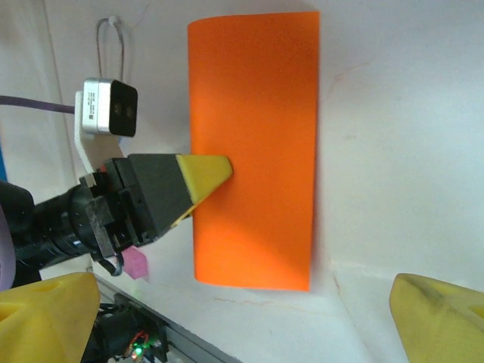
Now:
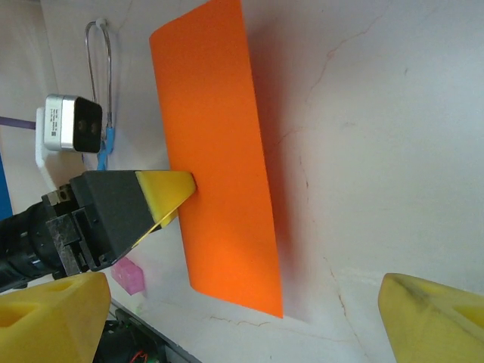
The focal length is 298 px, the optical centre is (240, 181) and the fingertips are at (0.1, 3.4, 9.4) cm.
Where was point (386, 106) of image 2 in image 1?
[382, 125]
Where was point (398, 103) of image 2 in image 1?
[392, 123]
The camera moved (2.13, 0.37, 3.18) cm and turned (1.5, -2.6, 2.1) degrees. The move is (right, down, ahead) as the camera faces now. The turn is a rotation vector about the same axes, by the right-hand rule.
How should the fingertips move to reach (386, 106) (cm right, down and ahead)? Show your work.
Same point in image 1: (382, 125)
Lens distortion: small
With the camera's turn undone = (382, 125) rotated by (-1.5, 2.6, -2.1) degrees = (396, 126)
Shift in y = 126 − 106 = 20 px
Pixels from centre = 126 − 181 = -55 px
Depth = (focal length × move down − pixels from centre × move ahead) ÷ shift = (298 × 0.37 − (-55) × 3.18) ÷ 20 = (110.26 − (-174.9)) ÷ 20 = 285.16 ÷ 20 = 14.3 cm
Right of the camera = (x − centre x) × depth ÷ focal length = (386 − 240) × 14.3 ÷ 298 = 7.0 cm
Down from the camera = (y − centre y) × depth ÷ focal length = (106 − 181) × 14.3 ÷ 298 = -3.6 cm
From the fingertips = (right, down, depth) − fingertips = (7.0, -3.6, 14.3) − (0.1, 3.4, 9.4) = (6.9, -7.0, 4.9) cm
Would the fingertips close on that exact spot? no
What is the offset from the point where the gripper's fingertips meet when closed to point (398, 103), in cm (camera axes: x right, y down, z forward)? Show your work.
Same point in image 1: (392, 123)
Lens distortion: small
With the camera's turn undone = (392, 123) rotated by (-1.5, 2.6, -2.1) degrees = (406, 124)
Shift in y = 124 − 103 = 21 px
Pixels from centre = 124 − 181 = -57 px
Depth = (focal length × move down − pixels from centre × move ahead) ÷ shift = (298 × 0.37 − (-57) × 3.18) ÷ 21 = (110.26 − (-181.26)) ÷ 21 = 291.52 ÷ 21 = 13.9 cm
Right of the camera = (x − centre x) × depth ÷ focal length = (398 − 240) × 13.9 ÷ 298 = 7.4 cm
Down from the camera = (y − centre y) × depth ÷ focal length = (103 − 181) × 13.9 ÷ 298 = -3.6 cm
From the fingertips = (right, down, depth) − fingertips = (7.4, -3.6, 13.9) − (0.1, 3.4, 9.4) = (7.3, -7.0, 4.5) cm
Would the fingertips close on that exact spot? no
